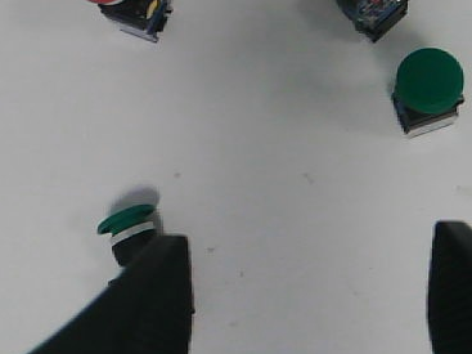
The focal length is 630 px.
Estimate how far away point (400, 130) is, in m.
0.433
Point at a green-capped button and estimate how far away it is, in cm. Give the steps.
Location: (428, 75)
Edges: (397, 72), (462, 88)
Span in pixels = √((462 - 397)² + (88 - 72)²) = 67 px
Real span ≈ 3.8 cm
Distance from the camera = focal length · real span / span in pixels = 630 · 3.8 / 67 = 35.7 cm
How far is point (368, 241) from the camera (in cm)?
41.6
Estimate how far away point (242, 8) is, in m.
0.473
